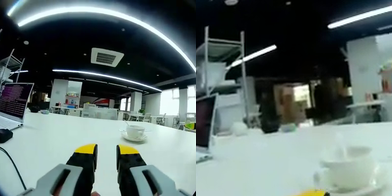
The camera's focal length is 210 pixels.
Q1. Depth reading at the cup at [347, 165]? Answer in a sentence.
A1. That's 0.32 metres.

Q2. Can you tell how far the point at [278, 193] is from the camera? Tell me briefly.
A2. About 0.40 metres.

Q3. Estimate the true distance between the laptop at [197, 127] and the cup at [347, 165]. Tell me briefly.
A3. ~0.79 metres

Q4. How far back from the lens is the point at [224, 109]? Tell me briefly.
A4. 2.69 metres, roughly.

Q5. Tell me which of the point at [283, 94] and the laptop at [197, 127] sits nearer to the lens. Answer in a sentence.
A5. It's the laptop at [197, 127].

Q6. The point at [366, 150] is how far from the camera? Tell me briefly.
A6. Estimated at 0.36 metres.

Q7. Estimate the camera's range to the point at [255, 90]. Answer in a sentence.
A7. It's roughly 5.53 metres from the lens.

